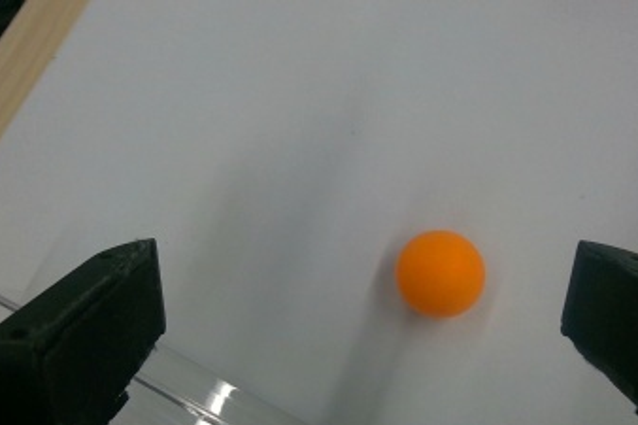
width of the orange ball at (442, 265)?
3.8 cm
Could you estimate how far the orange ball at (442, 265) is from the camera?
17.9 cm
